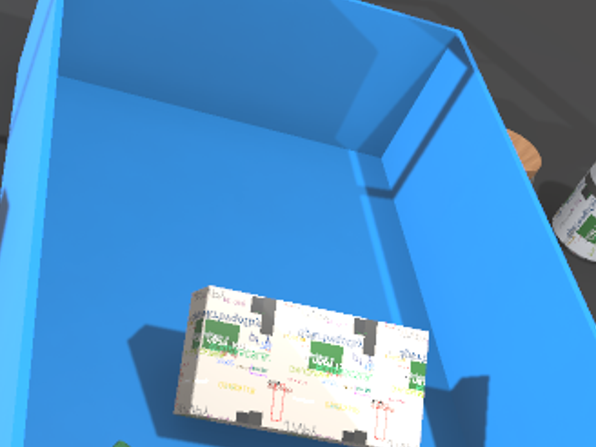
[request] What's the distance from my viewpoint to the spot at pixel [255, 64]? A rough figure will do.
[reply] Roughly 1018 millimetres.
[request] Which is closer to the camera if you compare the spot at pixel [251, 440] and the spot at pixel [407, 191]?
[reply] The spot at pixel [251, 440], it seems.
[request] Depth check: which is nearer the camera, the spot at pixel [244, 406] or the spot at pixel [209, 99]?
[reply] The spot at pixel [244, 406] sits closer.
